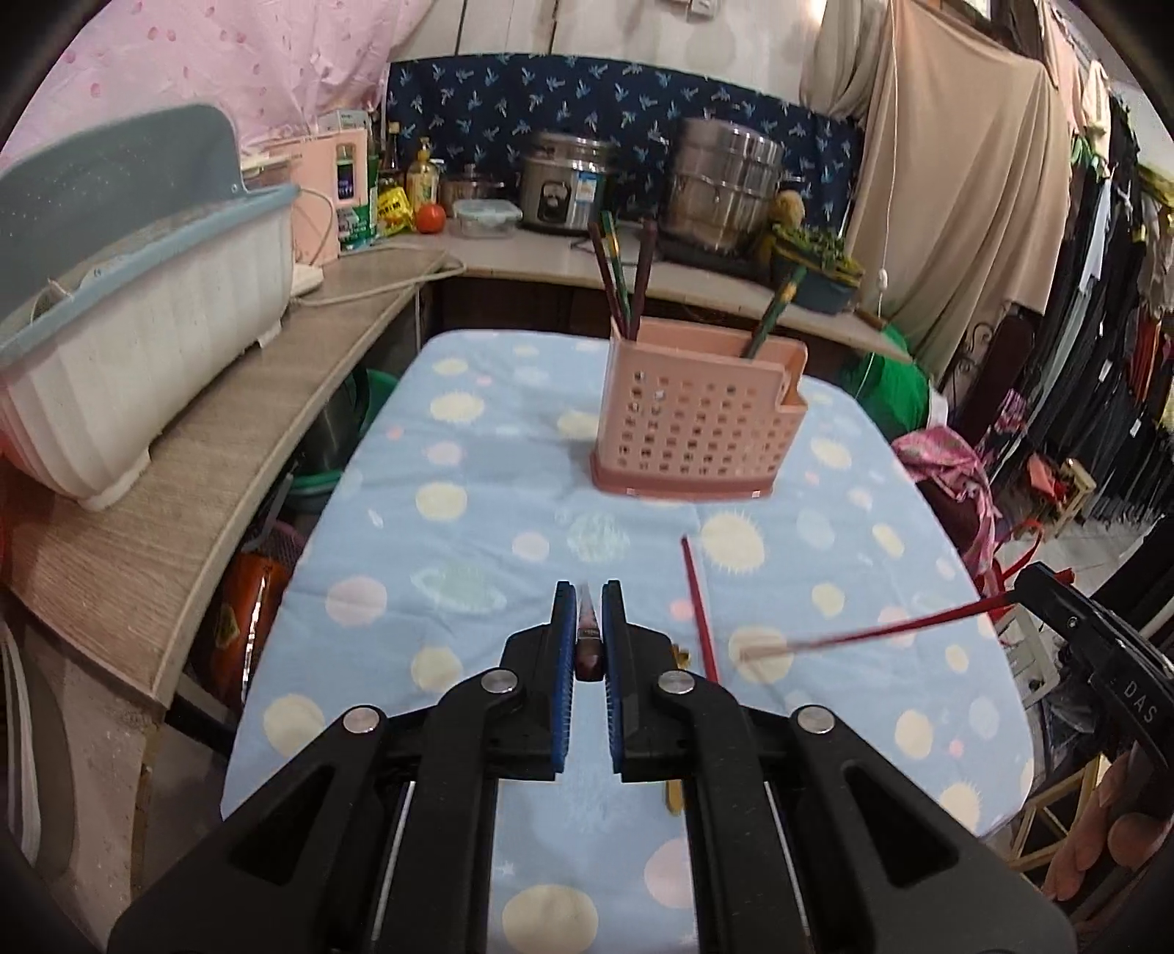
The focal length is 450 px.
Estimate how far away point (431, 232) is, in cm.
90.0
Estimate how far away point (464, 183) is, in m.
0.99
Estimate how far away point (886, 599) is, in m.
0.35
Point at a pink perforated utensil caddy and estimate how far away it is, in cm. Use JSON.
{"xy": [695, 422], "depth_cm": 36.4}
